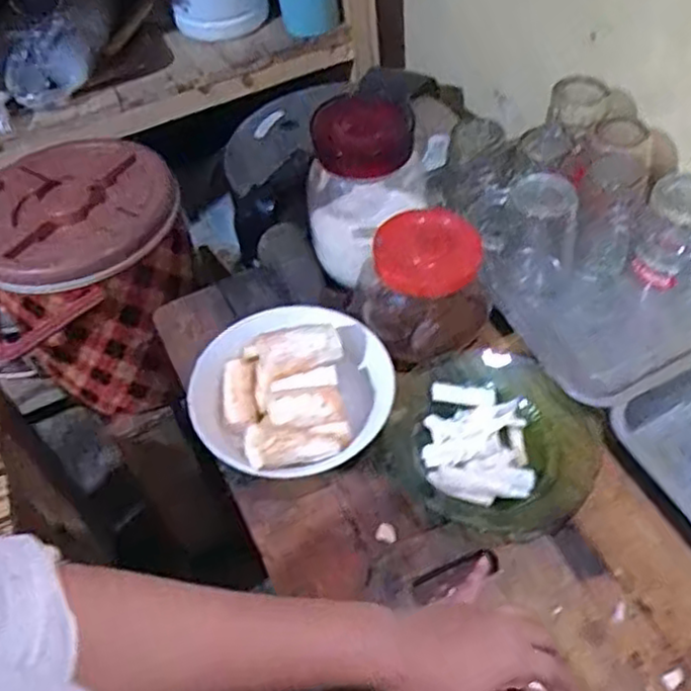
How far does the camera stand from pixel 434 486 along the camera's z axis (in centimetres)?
64.9

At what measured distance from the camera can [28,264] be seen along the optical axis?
89.7 cm

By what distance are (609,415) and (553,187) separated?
23.8cm

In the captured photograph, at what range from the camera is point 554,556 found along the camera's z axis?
1.986 ft

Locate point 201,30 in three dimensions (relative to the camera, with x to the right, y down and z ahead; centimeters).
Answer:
(-26.5, -58.2, 129.1)

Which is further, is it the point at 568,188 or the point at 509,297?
the point at 509,297

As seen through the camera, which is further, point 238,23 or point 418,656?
point 238,23

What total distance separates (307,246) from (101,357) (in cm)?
35.8

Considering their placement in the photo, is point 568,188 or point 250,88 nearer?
point 568,188

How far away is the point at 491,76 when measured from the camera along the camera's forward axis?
1.179 metres

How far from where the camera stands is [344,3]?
1.194 m

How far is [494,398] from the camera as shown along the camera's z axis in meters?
0.699

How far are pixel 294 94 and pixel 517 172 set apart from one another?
19.84 inches

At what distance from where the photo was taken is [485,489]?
0.635 meters

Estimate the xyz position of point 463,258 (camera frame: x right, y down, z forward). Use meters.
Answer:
(0.108, -0.079, 0.639)

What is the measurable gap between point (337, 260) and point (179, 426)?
1.584 ft

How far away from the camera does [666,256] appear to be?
73.6cm

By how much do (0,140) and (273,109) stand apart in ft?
1.548

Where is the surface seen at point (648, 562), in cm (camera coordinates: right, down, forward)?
(25.9, 18.5, 61.0)

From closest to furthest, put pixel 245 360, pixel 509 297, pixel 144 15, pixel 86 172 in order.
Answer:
pixel 245 360 < pixel 509 297 < pixel 86 172 < pixel 144 15

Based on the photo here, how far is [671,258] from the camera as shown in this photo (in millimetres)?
737

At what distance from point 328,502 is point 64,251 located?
490 millimetres

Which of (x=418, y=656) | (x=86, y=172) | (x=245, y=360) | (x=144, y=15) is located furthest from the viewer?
(x=144, y=15)
